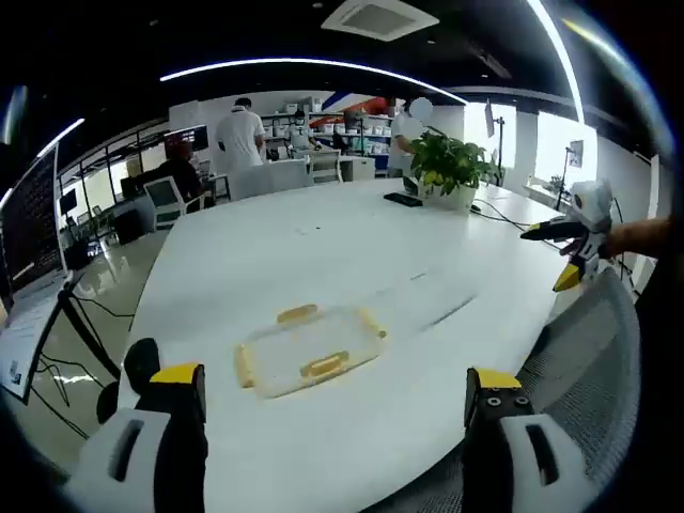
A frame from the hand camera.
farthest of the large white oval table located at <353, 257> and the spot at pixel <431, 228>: The spot at pixel <431, 228>.
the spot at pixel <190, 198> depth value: 1911 mm.
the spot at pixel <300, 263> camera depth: 483 mm.
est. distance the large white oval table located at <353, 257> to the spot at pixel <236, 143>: 2411 mm.
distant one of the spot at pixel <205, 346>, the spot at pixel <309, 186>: The spot at pixel <309, 186>.
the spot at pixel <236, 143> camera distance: 2108 mm.
